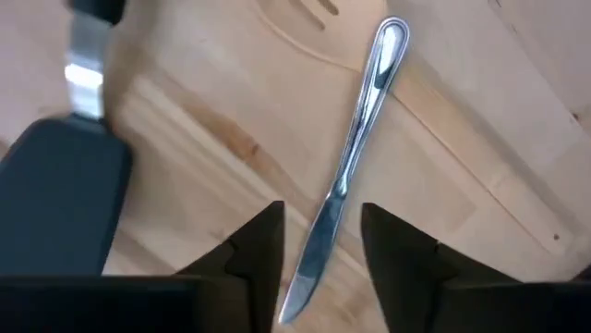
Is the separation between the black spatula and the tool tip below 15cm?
no
